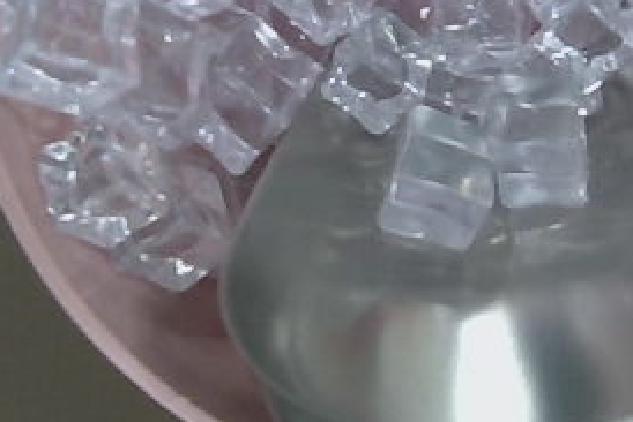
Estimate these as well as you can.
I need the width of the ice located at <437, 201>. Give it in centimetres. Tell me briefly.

Looks like 1.9 centimeters.

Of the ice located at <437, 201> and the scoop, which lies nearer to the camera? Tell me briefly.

That's the scoop.

